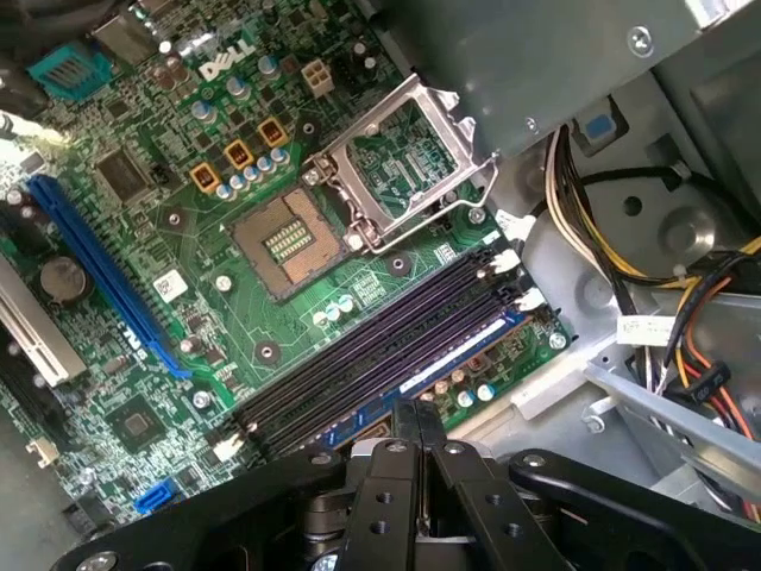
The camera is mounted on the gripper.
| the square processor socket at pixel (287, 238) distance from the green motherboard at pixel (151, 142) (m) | 0.076 |
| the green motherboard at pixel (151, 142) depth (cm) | 21.5 |
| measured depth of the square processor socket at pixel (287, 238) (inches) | 8.6 |
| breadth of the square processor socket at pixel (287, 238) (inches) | 1.6 |
